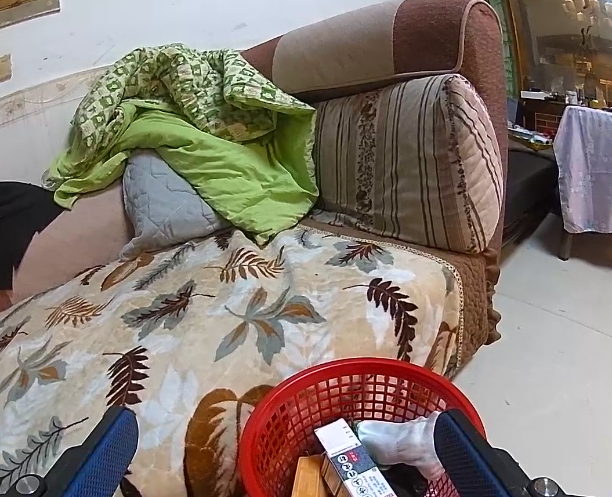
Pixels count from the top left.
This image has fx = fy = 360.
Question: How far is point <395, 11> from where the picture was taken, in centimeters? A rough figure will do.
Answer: approximately 65cm

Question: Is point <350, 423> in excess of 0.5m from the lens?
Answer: no

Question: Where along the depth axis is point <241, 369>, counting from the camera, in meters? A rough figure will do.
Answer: approximately 0.38m

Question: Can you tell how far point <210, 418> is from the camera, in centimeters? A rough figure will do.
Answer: approximately 31cm

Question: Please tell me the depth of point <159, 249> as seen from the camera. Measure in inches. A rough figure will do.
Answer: approximately 32in

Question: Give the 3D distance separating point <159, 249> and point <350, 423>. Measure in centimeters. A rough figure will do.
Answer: approximately 64cm

